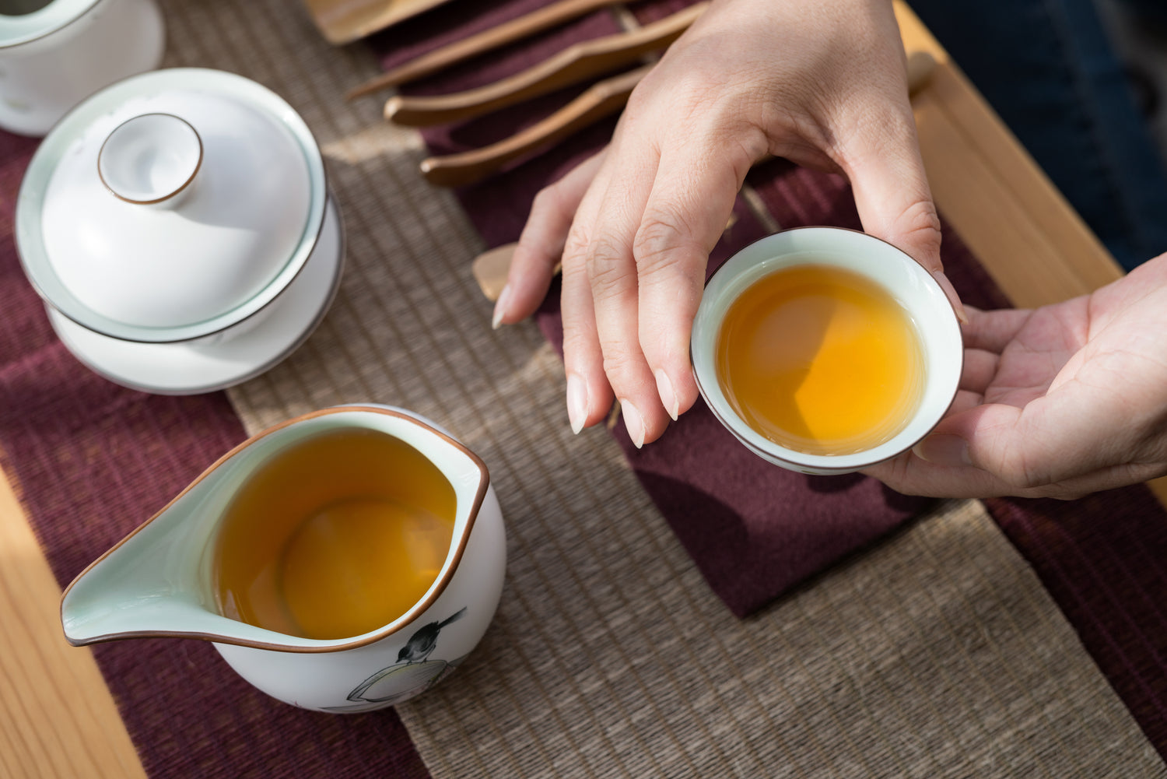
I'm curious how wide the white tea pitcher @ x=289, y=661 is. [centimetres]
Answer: 7.9 centimetres
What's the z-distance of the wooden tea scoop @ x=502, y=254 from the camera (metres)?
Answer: 0.411 metres
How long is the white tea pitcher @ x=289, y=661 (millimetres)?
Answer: 121 millimetres
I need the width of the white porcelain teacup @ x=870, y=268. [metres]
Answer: 0.075 metres
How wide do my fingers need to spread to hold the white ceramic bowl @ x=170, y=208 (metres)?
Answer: 0.095 metres
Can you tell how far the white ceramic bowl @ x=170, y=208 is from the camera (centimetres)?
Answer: 34.4 centimetres
